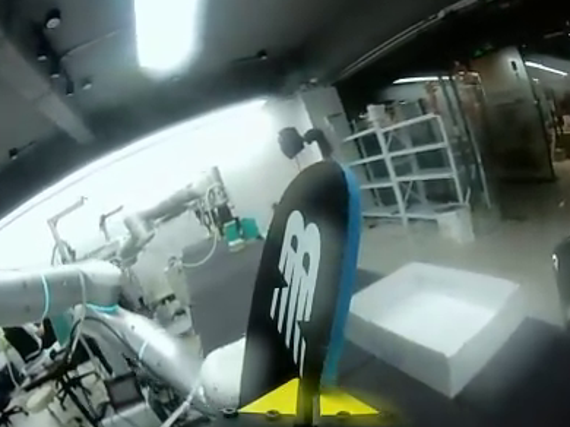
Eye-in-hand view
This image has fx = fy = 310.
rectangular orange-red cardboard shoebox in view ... no
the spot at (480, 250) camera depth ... 257 cm
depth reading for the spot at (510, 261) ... 215 cm
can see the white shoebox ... yes
